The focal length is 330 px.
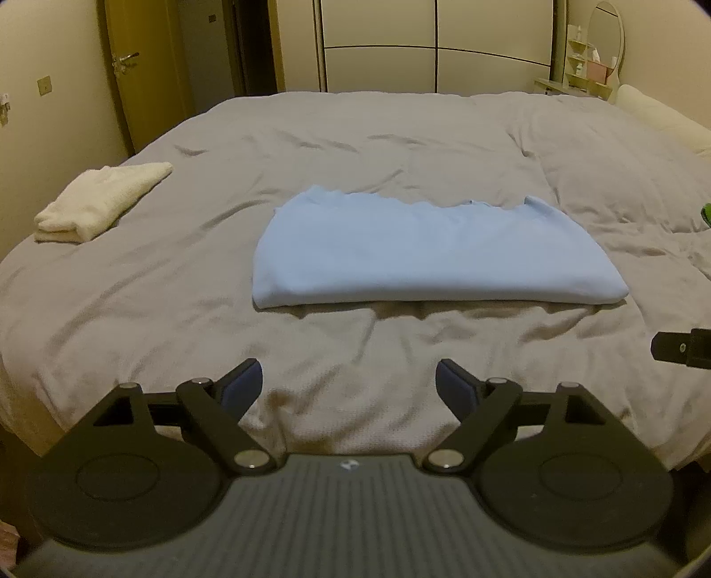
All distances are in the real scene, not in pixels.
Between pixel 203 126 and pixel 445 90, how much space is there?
163.6cm

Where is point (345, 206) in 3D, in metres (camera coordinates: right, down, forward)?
(-0.013, -0.125, 0.480)

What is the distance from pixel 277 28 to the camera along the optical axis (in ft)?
5.285

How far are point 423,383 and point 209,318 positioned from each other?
23.5 centimetres

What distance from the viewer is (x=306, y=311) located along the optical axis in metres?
0.339

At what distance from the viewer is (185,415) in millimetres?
83

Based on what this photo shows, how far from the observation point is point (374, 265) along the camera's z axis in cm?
36.1

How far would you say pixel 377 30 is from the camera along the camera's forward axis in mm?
1626

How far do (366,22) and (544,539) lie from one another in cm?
233.4

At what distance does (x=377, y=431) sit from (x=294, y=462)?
0.196 m

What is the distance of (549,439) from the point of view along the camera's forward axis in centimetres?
6.1

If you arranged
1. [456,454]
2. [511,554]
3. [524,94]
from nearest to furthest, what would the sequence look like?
1. [511,554]
2. [456,454]
3. [524,94]

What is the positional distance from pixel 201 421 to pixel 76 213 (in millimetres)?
685

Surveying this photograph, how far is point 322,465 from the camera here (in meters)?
0.061

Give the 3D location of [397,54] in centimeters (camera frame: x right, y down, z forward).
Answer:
(28.0, -153.3, 173.4)

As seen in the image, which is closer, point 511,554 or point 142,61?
point 511,554

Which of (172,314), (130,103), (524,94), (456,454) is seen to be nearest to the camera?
(456,454)

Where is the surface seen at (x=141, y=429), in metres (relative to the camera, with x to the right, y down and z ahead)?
(-0.051, 0.033, 0.063)

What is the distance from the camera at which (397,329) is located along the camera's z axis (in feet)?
1.028

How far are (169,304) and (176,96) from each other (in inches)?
83.71

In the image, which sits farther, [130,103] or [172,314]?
[130,103]

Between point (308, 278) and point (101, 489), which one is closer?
point (101, 489)

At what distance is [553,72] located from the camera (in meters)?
1.613
